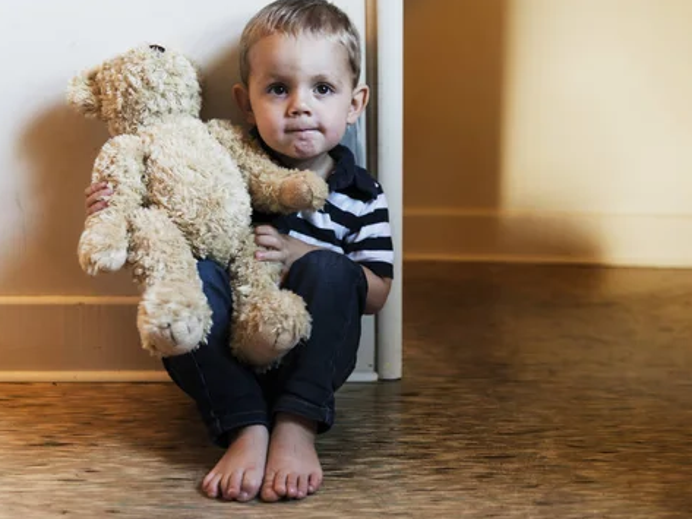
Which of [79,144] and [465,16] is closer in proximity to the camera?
[79,144]

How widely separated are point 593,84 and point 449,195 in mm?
450

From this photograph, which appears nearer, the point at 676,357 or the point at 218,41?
the point at 218,41

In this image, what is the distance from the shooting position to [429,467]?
3.34ft

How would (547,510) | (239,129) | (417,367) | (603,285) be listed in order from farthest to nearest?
(603,285) → (417,367) → (239,129) → (547,510)

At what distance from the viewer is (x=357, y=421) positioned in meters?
1.17

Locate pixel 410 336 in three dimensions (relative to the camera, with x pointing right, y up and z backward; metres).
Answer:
(0.12, -0.14, -1.58)

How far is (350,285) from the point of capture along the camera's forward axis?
1082mm

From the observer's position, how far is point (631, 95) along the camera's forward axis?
7.06 ft

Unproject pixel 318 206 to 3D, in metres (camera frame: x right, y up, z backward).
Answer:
(-0.03, 0.06, -1.08)

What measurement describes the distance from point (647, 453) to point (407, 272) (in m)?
1.11

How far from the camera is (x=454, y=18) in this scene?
7.12 ft

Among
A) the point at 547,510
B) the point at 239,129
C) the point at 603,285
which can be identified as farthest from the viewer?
the point at 603,285

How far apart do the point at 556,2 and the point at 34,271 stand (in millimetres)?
1430

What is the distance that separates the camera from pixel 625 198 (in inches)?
86.4

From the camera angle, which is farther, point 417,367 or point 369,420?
point 417,367

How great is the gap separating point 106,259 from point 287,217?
26 cm

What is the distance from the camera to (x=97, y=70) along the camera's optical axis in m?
1.15

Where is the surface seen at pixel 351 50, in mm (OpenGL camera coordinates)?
(8, 269, -1126)

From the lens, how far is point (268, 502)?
939mm

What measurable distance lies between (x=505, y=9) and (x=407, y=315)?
34.8 inches

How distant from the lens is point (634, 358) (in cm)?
144

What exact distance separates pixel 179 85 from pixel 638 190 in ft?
4.68
